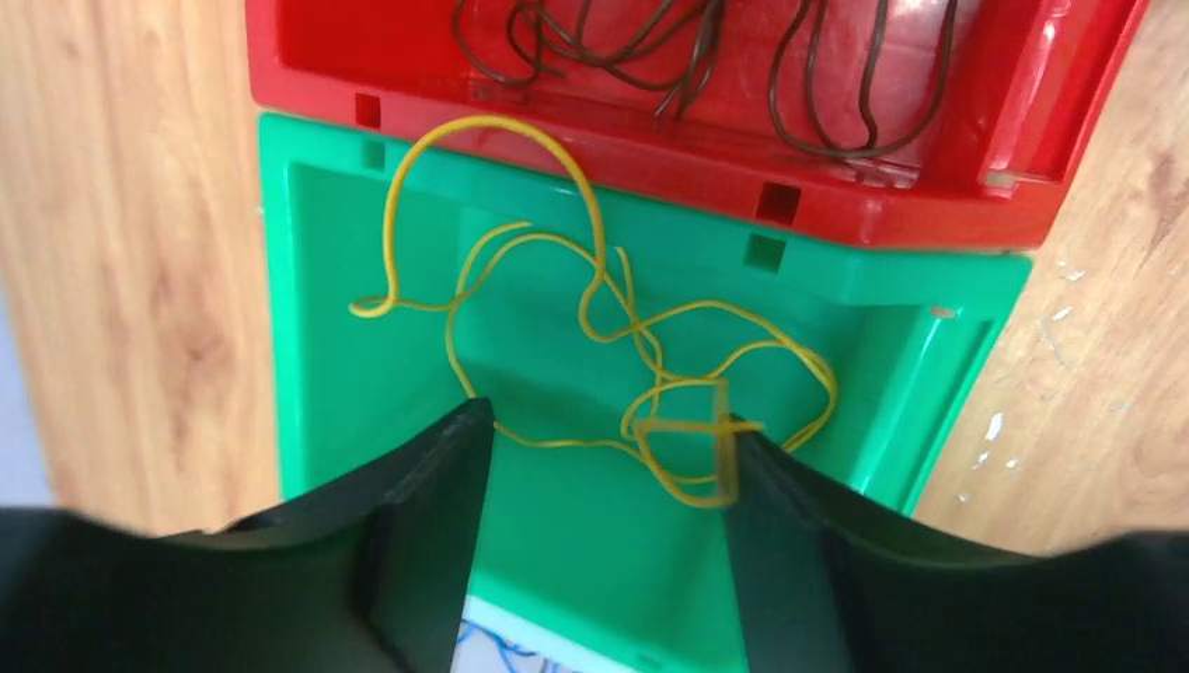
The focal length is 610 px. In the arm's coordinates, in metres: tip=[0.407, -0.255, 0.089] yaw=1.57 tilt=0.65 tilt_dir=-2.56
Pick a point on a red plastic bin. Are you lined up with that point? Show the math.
Red plastic bin: pixel (1008, 133)
Spot straight below the gripper: (680, 339)
Error right in the image ≈ 0.076 m
Error up in the image ≈ 0.069 m
Image right, in the arm's axes = (cos(yaw), sin(yaw)) = (cos(1.57), sin(1.57)) = (0.001, 1.000)
Image up, in the arm's axes = (-sin(yaw), cos(yaw)) = (-1.000, 0.001)
Move = error right · image right + error up · image up = 0.076 · (0.001, 1.000) + 0.069 · (-1.000, 0.001) = (-0.069, 0.076) m
Target = tip + move = (0.407, -0.255) + (-0.069, 0.076) = (0.338, -0.179) m
Length of the move = √((-0.069)² + 0.076²) = 0.103 m
Lined up (within 0.02 m)? 0.103 ≥ 0.02, so no
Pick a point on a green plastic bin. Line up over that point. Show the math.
Green plastic bin: pixel (600, 561)
Spot straight below the gripper: (680, 339)
Error right in the image ≈ -0.005 m
Error up in the image ≈ -0.053 m
Image right, in the arm's axes = (cos(yaw), sin(yaw)) = (cos(1.57), sin(1.57)) = (0.001, 1.000)
Image up, in the arm's axes = (-sin(yaw), cos(yaw)) = (-1.000, 0.001)
Move = error right · image right + error up · image up = -0.005 · (0.001, 1.000) + (-0.053) · (-1.000, 0.001) = (0.053, -0.005) m
Target = tip + move = (0.407, -0.255) + (0.053, -0.005) = (0.460, -0.260) m
Length of the move = √(0.053² + (-0.005)²) = 0.053 m
Lined up before the move (within 0.02 m)? 0.053 ≥ 0.02, so no
